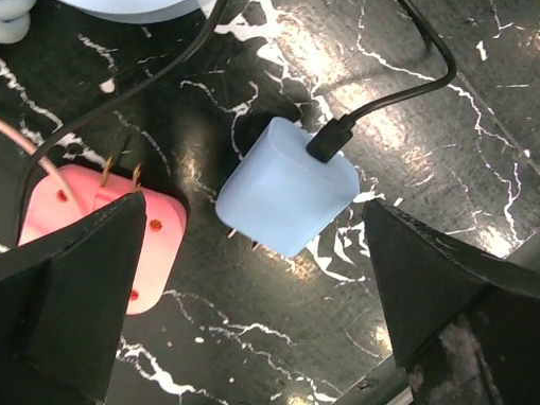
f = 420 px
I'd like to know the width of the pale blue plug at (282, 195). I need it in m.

0.041 m

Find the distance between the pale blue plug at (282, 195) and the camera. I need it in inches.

6.1 in

